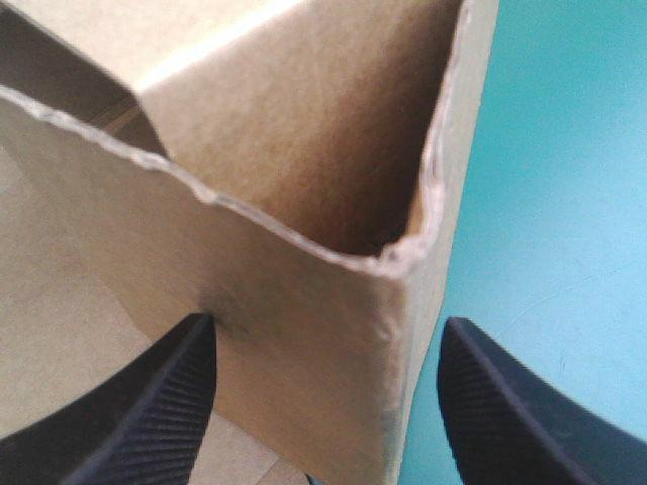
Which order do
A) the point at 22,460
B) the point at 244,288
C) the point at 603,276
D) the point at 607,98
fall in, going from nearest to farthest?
the point at 22,460, the point at 244,288, the point at 603,276, the point at 607,98

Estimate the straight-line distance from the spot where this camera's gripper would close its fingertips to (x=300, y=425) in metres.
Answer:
0.05

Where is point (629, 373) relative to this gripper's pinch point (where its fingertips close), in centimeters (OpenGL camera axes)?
(12.9, -3.4, -9.3)

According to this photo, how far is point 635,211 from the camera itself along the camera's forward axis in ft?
0.83

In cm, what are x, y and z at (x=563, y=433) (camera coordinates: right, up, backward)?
(3.5, -3.1, -7.3)

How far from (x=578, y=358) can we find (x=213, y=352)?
0.574 feet

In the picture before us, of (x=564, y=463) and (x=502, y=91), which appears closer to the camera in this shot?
(x=564, y=463)

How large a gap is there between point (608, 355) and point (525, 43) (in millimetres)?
203

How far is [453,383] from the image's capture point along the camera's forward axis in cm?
11.0

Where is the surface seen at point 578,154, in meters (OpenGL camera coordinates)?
(0.140, 0.036, -0.276)

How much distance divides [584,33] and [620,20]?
24 millimetres

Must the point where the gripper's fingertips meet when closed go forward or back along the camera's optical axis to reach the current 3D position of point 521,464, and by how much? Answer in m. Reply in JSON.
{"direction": "back", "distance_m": 0.045}

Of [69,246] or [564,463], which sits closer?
[564,463]

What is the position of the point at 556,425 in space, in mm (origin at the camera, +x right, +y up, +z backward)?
(35, -31, -75)

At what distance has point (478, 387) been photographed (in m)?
0.10

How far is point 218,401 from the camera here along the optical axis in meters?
0.21

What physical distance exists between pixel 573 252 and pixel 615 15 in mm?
179

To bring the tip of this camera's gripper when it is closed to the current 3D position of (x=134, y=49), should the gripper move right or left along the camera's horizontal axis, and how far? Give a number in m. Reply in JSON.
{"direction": "left", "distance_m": 0.030}

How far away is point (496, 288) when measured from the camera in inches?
9.59

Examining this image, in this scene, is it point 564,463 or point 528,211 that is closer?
point 564,463

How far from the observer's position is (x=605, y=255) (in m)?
0.24

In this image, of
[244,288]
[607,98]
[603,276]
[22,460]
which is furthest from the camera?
[607,98]

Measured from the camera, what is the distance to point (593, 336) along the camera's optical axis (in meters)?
0.23

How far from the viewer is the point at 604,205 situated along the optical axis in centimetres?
25.7

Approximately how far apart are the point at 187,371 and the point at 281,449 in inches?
5.00

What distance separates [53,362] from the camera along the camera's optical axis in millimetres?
269

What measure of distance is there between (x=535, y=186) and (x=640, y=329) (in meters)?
0.09
